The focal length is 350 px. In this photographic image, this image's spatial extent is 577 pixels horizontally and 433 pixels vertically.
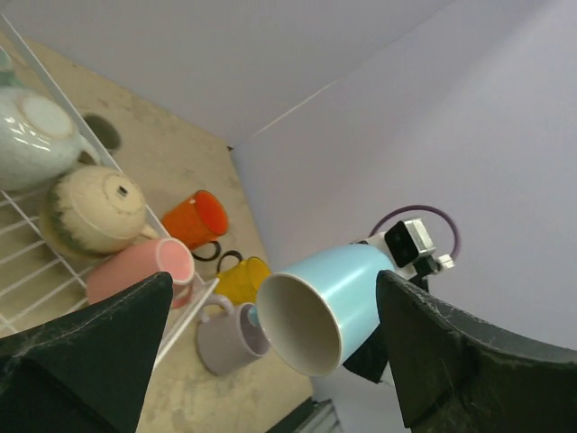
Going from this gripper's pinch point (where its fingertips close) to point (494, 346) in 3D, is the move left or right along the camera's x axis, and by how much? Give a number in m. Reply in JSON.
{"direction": "right", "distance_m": 0.049}

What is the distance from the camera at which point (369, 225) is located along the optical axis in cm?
85.2

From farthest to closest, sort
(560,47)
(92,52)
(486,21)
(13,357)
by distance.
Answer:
(486,21)
(560,47)
(92,52)
(13,357)

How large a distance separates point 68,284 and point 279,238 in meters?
0.58

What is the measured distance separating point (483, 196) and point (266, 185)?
54.5cm

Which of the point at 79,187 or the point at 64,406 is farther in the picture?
the point at 79,187

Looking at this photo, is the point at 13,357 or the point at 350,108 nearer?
the point at 13,357

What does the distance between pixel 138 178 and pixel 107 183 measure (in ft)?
0.88

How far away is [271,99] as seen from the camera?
3.051 ft

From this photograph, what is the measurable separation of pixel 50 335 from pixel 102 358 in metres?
0.02

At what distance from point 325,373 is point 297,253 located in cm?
67.2

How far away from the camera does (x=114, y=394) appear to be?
9.9 centimetres

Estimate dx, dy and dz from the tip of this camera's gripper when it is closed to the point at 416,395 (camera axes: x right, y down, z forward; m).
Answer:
(0.044, 0.027, -0.046)

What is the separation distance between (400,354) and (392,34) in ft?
3.10

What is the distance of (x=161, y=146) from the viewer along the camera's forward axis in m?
0.73

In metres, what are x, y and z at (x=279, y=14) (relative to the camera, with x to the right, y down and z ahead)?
(-0.027, -0.415, 0.705)

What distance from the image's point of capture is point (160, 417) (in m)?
0.45

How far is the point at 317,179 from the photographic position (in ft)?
3.05

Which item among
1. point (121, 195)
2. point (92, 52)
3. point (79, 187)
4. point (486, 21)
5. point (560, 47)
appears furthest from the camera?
point (486, 21)

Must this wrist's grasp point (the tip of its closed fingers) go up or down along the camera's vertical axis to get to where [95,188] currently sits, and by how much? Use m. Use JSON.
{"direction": "up", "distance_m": 0.057}

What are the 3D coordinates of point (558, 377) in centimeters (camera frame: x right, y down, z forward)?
(3.7, 2.2, 4.9)

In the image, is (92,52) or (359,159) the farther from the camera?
(359,159)

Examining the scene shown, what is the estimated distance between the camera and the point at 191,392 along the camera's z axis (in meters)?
0.51

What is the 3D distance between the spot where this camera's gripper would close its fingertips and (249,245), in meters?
0.72

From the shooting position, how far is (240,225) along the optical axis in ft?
2.85

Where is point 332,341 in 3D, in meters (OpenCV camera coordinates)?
(0.031, 0.096, 0.276)

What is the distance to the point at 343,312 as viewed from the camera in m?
0.24
